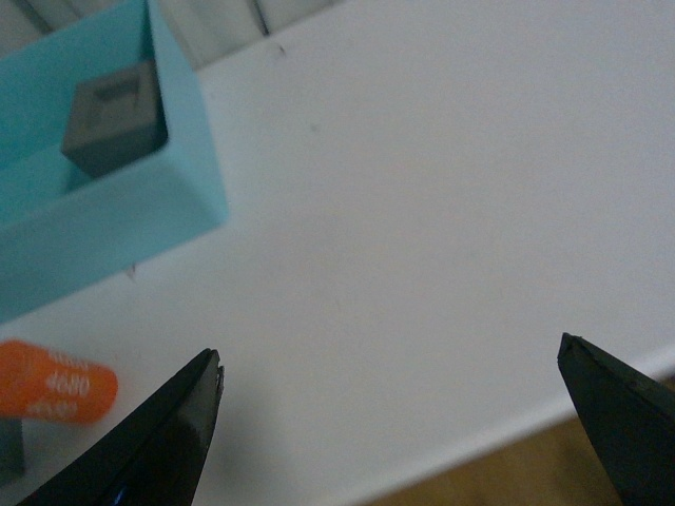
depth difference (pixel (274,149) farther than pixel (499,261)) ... 108 millimeters
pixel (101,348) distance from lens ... 362 millimeters
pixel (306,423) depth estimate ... 289 millimeters
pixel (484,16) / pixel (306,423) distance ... 420 millimeters
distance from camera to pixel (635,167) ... 311 millimeters
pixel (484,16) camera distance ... 423 millimeters
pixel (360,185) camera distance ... 368 millimeters
